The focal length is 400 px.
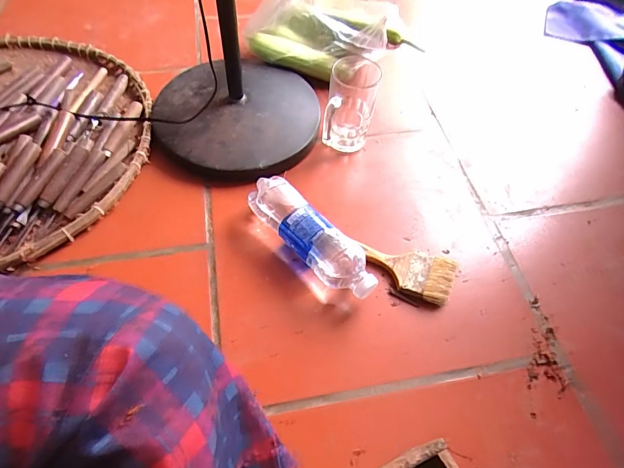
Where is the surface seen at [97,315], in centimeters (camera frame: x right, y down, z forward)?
(-15.3, 5.8, 28.6)

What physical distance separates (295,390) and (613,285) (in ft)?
1.492

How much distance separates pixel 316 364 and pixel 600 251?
0.446 meters

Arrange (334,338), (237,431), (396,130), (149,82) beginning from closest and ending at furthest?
(237,431) < (334,338) < (396,130) < (149,82)

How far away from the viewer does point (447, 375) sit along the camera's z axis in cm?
47.2

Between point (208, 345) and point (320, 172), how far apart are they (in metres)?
0.379

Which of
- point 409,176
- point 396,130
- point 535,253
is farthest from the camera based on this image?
point 396,130

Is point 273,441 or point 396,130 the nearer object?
point 273,441

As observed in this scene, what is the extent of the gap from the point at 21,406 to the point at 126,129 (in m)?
0.506

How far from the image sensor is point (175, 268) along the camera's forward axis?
528 millimetres

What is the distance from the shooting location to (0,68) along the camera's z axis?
28.76 inches

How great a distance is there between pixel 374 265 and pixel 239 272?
18.1 cm

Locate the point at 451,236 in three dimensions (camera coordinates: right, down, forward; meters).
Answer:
(0.202, 0.003, 0.583)

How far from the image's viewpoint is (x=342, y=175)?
64.4 cm

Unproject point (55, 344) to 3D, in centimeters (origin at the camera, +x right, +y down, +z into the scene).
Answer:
(-17.1, 7.3, 26.8)

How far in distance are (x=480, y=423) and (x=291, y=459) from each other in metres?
0.214

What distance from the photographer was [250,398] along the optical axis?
0.358m

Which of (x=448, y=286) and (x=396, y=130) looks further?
(x=396, y=130)

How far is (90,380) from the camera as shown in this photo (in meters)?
0.261

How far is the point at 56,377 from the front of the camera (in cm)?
26.0

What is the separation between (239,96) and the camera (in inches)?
25.76

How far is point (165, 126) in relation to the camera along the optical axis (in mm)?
617
